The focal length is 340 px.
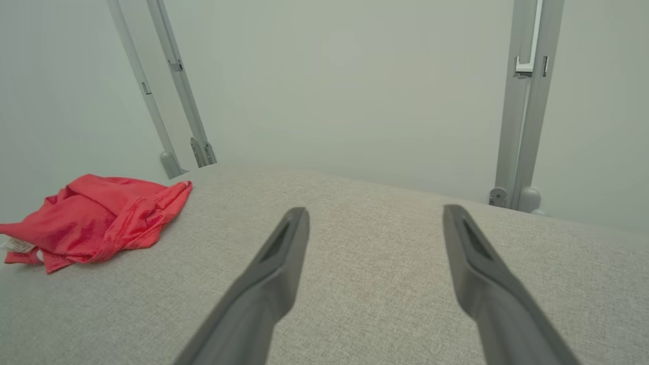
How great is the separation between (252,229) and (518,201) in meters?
0.56

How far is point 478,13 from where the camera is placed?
1.880ft

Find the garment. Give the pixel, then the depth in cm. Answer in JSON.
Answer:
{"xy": [91, 217], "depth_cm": 46.0}

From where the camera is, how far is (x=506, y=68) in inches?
22.99

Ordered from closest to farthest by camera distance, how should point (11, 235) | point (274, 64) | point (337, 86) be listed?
point (11, 235)
point (337, 86)
point (274, 64)

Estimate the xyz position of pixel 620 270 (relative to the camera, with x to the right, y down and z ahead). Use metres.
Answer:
(0.280, 0.084, 0.286)

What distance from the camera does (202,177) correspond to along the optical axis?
0.64 m

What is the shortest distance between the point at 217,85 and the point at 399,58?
612 millimetres

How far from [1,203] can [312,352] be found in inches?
36.92

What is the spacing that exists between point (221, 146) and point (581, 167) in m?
1.04

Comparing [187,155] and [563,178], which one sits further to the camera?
[187,155]

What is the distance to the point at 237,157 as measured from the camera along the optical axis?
118.4 centimetres

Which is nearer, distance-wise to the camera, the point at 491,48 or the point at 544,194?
the point at 491,48

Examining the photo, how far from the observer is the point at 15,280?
443 mm

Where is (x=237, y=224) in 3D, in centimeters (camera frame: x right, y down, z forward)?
(-11.2, 5.5, 45.5)

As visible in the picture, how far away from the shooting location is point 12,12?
31.37 inches

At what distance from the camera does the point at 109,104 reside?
993 mm

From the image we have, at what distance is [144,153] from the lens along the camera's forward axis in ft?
3.61
